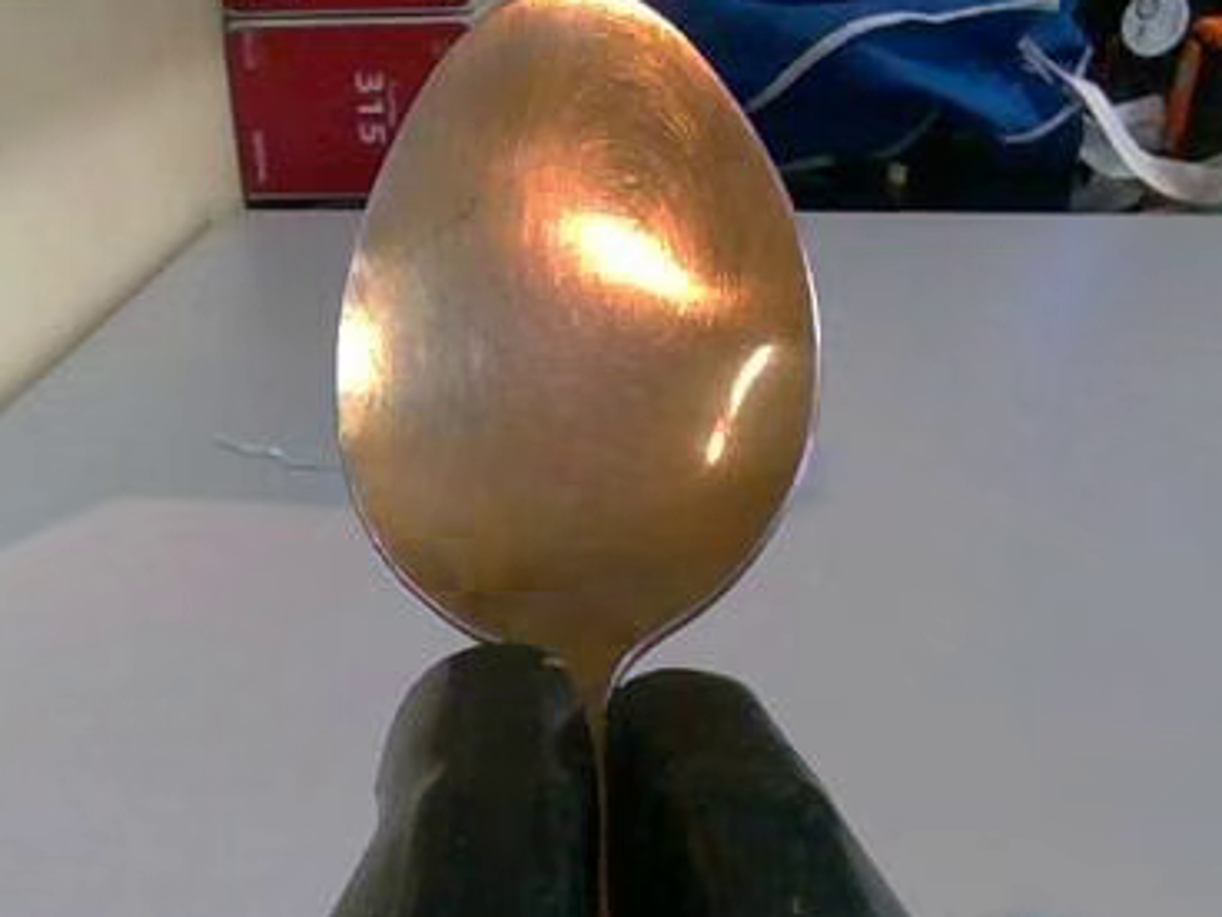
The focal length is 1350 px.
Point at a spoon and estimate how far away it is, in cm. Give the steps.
Location: (576, 310)
Endpoints: (448, 620), (709, 68)
Apparent size = sqrt((709 - 448)^2 + (620 - 68)^2) = 611 px
Real size: about 5.5 cm
Distance = focal length * real size / apparent size = 1350 * 5.5 / 611 = 12.2 cm
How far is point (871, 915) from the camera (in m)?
0.067
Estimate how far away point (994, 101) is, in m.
0.778
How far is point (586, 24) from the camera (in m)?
0.121
